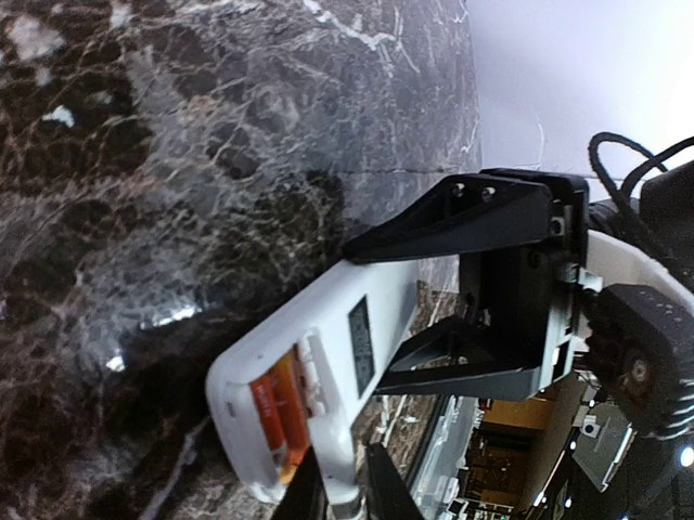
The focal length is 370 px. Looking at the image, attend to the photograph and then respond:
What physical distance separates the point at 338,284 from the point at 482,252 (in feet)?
0.300

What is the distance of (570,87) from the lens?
48.4cm

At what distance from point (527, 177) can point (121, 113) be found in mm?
148

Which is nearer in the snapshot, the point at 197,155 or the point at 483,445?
the point at 197,155

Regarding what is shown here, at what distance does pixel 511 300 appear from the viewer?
0.166m

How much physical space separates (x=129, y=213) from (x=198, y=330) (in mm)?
34

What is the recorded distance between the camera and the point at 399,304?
16.3 cm

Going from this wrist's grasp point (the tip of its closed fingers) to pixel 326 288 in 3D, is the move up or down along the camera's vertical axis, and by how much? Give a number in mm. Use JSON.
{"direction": "up", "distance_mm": 45}

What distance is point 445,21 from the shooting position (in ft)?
1.021

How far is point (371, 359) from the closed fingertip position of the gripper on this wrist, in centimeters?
5.0

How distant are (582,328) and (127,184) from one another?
18.3cm

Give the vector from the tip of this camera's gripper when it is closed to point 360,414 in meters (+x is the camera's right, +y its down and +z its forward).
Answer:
(0.010, 0.027, 0.093)

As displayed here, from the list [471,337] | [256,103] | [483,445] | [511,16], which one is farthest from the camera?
[483,445]

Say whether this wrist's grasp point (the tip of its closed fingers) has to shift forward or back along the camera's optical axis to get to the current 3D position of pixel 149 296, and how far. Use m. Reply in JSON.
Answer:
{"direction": "back", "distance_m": 0.019}

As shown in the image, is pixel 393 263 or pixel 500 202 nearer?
pixel 500 202

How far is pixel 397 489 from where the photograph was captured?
67mm

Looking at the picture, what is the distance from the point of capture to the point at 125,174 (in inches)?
2.55

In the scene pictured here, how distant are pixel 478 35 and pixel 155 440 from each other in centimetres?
64.5

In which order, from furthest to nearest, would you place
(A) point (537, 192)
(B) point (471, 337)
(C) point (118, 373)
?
(B) point (471, 337) > (A) point (537, 192) > (C) point (118, 373)

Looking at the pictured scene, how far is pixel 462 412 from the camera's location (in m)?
0.585

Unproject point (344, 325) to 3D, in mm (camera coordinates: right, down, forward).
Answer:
(2, 20, 117)

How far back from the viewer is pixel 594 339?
0.110 m

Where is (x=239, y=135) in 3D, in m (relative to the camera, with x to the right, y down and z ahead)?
(-0.026, -0.033, 0.093)

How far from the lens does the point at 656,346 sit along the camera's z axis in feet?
0.249

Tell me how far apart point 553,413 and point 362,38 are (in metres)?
5.325

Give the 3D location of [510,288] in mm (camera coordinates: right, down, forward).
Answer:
(83, 13, 165)

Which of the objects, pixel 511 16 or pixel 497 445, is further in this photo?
pixel 497 445
